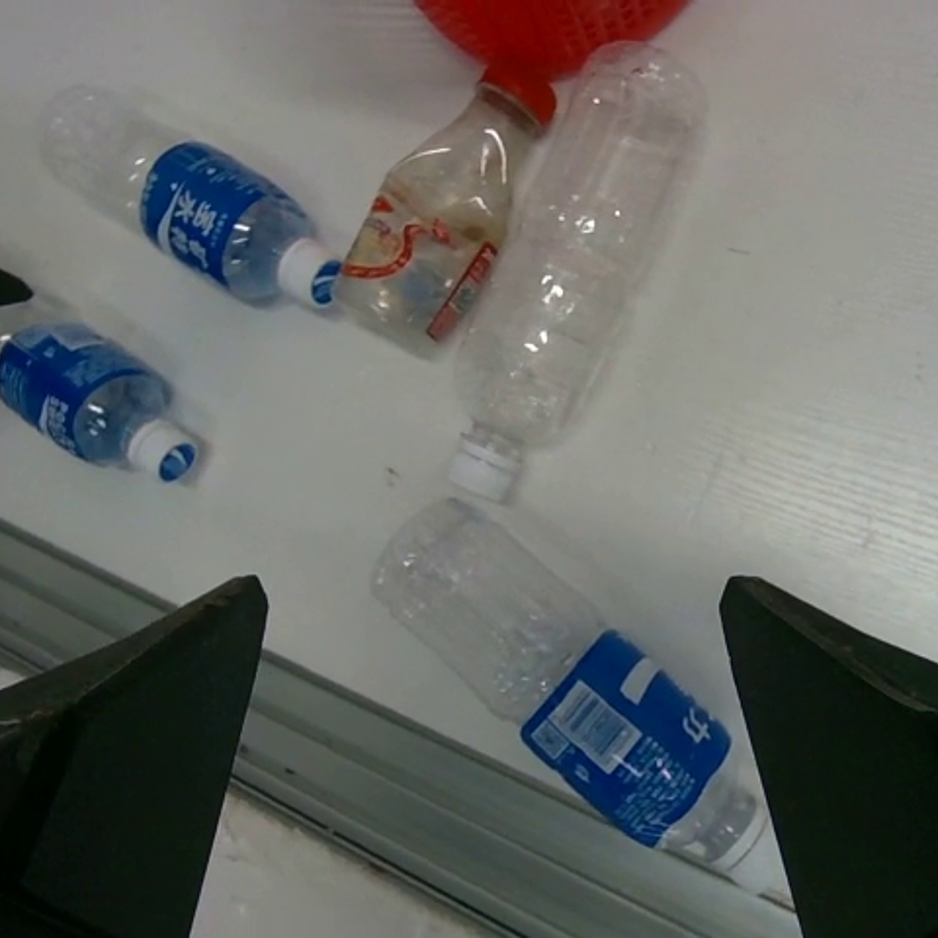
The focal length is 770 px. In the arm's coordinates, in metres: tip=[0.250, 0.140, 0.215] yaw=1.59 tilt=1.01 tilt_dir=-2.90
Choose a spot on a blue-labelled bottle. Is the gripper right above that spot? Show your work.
Blue-labelled bottle: pixel (170, 186)
Where the gripper would land: (658, 580)
Error right in the picture ≈ -0.234 m
Error up in the picture ≈ 0.208 m
Picture right, in the arm's axes = (cos(yaw), sin(yaw)) = (cos(1.59), sin(1.59)) = (-0.019, 1.000)
Picture up, in the arm's axes = (-sin(yaw), cos(yaw)) = (-1.000, -0.019)
Move = error right × picture right + error up × picture up = -0.234 × (-0.019, 1.000) + 0.208 × (-1.000, -0.019) = (-0.204, -0.238) m
New position = tip + move = (0.250, 0.140) + (-0.204, -0.238) = (0.046, -0.098) m
Length of the move = √((-0.204)² + (-0.238)²) = 0.313 m
Lined up (within 0.02 m)? 0.313 ≥ 0.02, so no
